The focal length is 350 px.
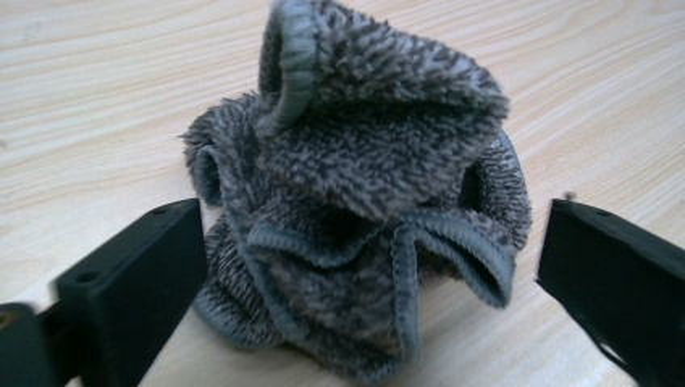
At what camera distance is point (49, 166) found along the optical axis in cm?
14.6

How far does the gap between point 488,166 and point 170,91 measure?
0.510 feet

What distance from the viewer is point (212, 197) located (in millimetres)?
125

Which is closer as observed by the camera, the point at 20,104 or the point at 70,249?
the point at 70,249

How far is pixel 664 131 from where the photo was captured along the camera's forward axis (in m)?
0.197

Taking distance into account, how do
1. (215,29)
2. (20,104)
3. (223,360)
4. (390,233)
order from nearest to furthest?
1. (390,233)
2. (223,360)
3. (20,104)
4. (215,29)

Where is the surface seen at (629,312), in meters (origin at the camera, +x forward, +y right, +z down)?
(0.067, 0.056, 0.023)

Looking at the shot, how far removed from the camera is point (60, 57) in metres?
0.183

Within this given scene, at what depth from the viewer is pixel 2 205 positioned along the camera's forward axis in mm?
135

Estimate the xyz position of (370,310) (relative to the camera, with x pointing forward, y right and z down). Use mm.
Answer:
(93, 7, 31)

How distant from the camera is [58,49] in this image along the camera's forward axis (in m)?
0.185

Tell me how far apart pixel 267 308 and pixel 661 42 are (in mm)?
320

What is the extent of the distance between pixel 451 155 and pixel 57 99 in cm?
18.8

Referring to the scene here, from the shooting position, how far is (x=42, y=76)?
0.174 metres

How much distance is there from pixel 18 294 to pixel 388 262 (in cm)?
12.6

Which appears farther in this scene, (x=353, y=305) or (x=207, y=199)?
(x=207, y=199)

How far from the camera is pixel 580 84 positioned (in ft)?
0.700
